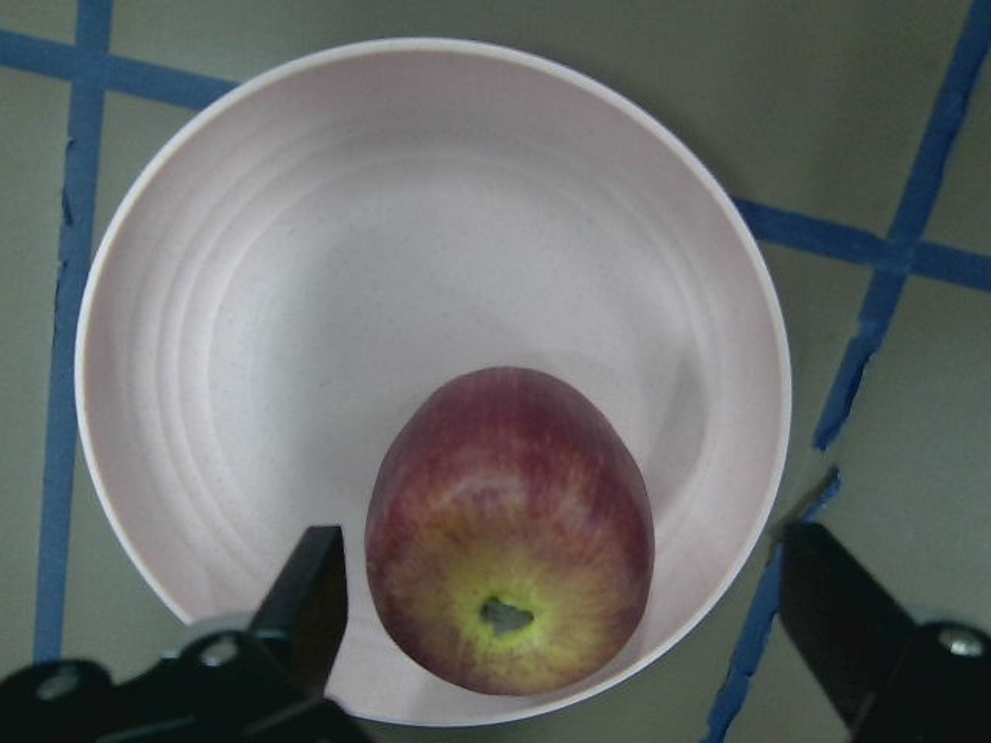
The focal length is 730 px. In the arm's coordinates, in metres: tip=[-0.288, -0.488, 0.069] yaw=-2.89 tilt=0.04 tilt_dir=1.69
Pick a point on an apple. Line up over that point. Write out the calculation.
Apple: at (511, 525)
Where the gripper would land: (560, 544)
Offset right in the image ≈ -0.011 m
Offset up in the image ≈ 0.005 m
Image right, in the arm's axes = (cos(yaw), sin(yaw)) = (cos(-2.89), sin(-2.89)) = (-0.969, -0.249)
Image up, in the arm's axes = (-sin(yaw), cos(yaw)) = (0.249, -0.969)
Move = offset right × image right + offset up × image up = -0.011 × (-0.969, -0.249) + 0.005 × (0.249, -0.969) = (0.012, -0.002) m
Goal = tip + move = (-0.288, -0.488) + (0.012, -0.002) = (-0.276, -0.490) m
Distance to move = √(0.012² + (-0.002)²) = 0.012 m
Lined up to begin with (within 0.02 m)? 0.012 < 0.02, so yes
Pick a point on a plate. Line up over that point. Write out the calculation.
Plate: at (397, 215)
Where the gripper would land: (560, 544)
Offset right in the image ≈ -0.044 m
Offset up in the image ≈ 0.069 m
Image right, in the arm's axes = (cos(yaw), sin(yaw)) = (cos(-2.89), sin(-2.89)) = (-0.969, -0.249)
Image up, in the arm's axes = (-sin(yaw), cos(yaw)) = (0.249, -0.969)
Move = offset right × image right + offset up × image up = -0.044 × (-0.969, -0.249) + 0.069 × (0.249, -0.969) = (0.060, -0.056) m
Goal = tip + move = (-0.288, -0.488) + (0.060, -0.056) = (-0.228, -0.544) m
Distance to move = √(0.060² + (-0.056)²) = 0.082 m
Lined up to begin with (within 0.02 m)? 0.082 ≥ 0.02, so no
